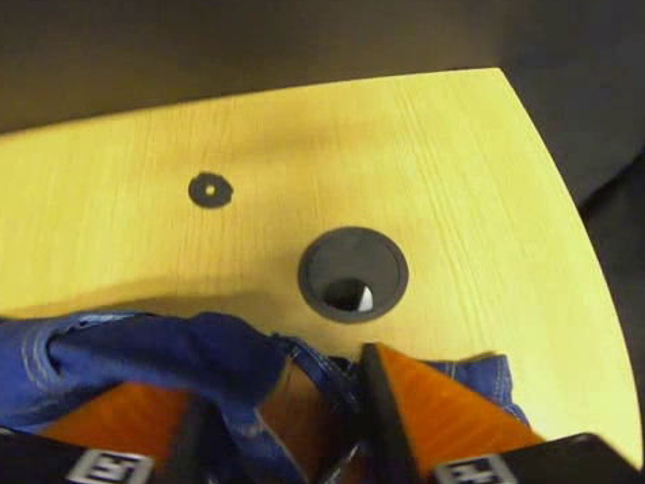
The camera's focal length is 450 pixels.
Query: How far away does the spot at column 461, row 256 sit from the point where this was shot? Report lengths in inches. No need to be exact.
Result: 9
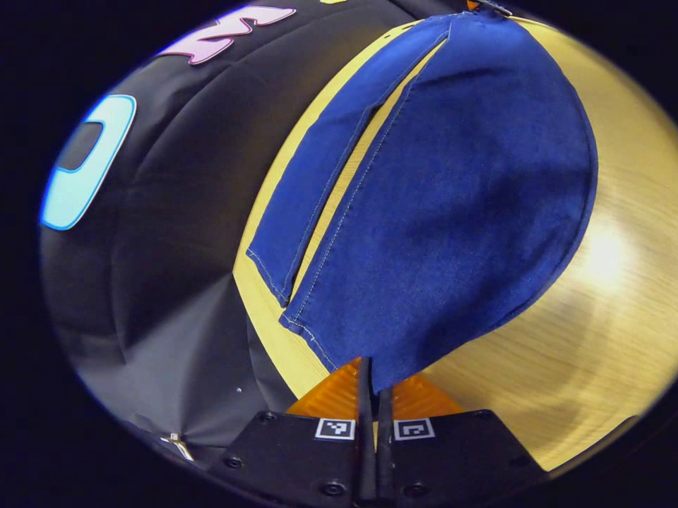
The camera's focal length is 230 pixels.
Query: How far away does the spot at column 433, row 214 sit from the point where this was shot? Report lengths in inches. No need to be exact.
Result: 5
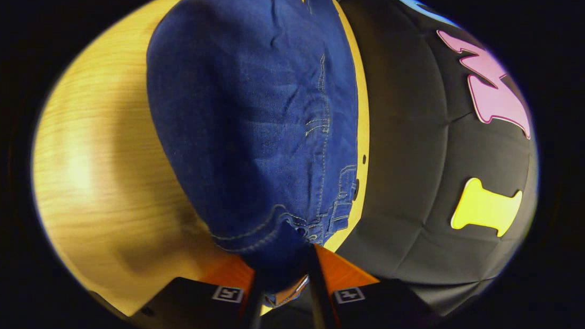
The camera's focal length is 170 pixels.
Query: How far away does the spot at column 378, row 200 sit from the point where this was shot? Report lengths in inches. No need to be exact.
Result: 17
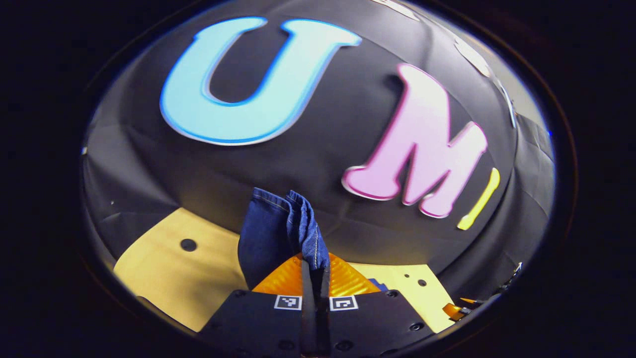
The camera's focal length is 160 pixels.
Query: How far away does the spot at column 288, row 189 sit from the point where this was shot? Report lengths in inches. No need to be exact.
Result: 12
